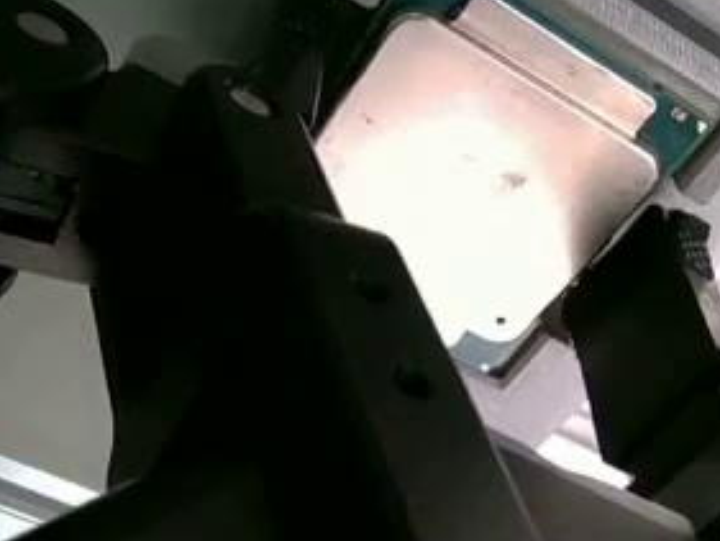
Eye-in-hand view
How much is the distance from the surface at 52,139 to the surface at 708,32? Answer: 85 millimetres
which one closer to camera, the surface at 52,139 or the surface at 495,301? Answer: the surface at 52,139
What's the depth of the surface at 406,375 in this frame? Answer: 85 millimetres
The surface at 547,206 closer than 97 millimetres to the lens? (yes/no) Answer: no
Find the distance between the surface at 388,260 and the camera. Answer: 98 millimetres
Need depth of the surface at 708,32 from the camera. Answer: 137 millimetres
